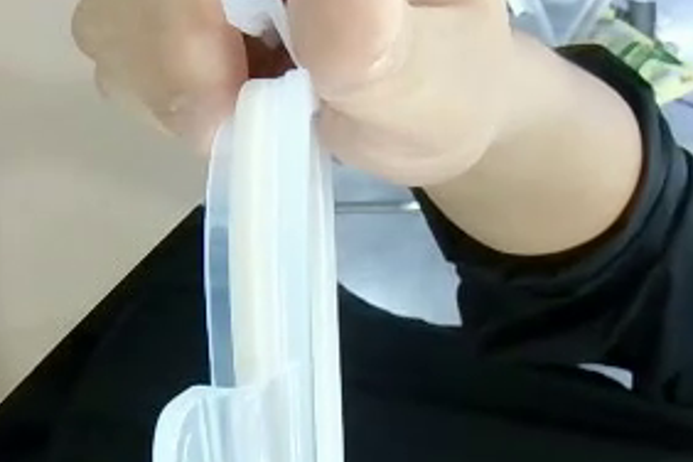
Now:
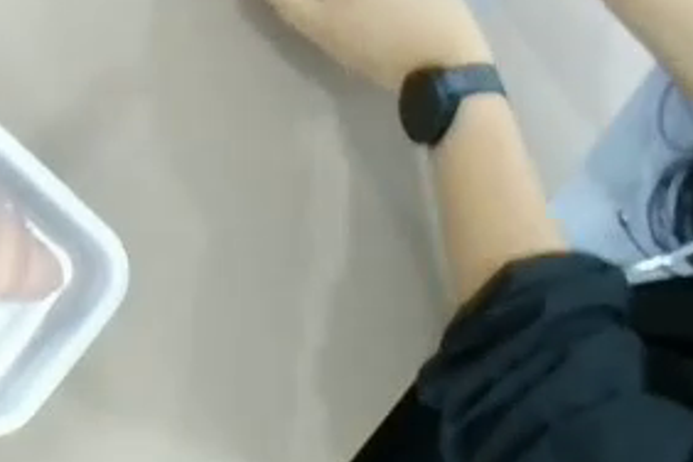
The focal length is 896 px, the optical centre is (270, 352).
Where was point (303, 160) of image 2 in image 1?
[40, 6]
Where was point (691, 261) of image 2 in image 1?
hidden
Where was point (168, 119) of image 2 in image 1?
out of view
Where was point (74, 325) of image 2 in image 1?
out of view
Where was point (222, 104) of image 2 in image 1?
out of view
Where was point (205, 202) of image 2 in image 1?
out of view
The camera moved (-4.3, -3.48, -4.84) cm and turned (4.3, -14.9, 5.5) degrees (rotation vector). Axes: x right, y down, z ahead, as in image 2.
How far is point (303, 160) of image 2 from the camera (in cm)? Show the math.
Match in image 1: (40, 6)
Lens distortion: too large to triangulate
Depth by eye ≈ 58.2 cm
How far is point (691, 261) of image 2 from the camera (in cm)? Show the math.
Match in image 1: hidden, so can't triangulate
Depth by eye ≈ 198.4 cm
